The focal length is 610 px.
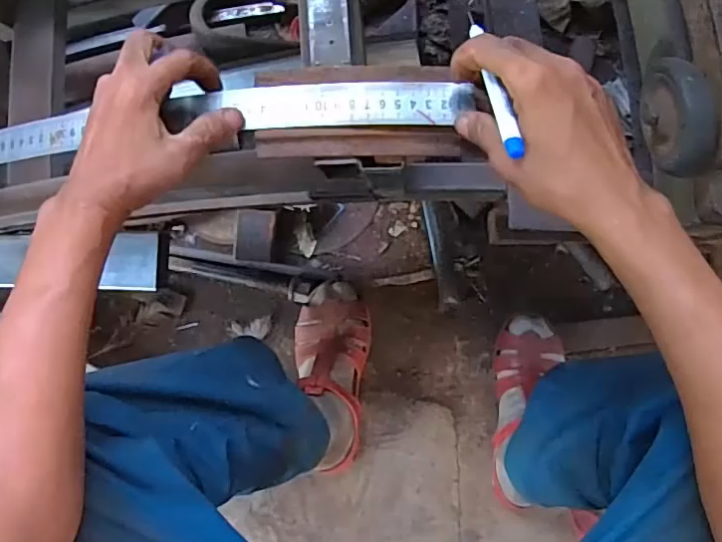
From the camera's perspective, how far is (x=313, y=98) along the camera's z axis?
40.5 cm

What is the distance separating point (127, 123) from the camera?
361mm

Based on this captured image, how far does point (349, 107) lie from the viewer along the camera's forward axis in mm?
403

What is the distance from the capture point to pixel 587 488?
1.717 feet

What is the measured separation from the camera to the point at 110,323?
0.817 metres

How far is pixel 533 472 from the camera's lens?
628mm

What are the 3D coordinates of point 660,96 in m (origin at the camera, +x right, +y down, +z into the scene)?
(0.239, -0.149, 0.435)

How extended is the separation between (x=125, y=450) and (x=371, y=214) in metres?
0.491

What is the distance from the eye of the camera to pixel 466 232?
2.537ft

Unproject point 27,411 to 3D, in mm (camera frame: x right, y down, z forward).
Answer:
(-177, 70, 285)

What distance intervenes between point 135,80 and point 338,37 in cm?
14.4

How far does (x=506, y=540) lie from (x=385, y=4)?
29.16 inches

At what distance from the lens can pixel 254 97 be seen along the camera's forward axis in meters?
0.414

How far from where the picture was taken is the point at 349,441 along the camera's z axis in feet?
2.360

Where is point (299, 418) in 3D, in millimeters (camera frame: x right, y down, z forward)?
(-65, 154, 627)
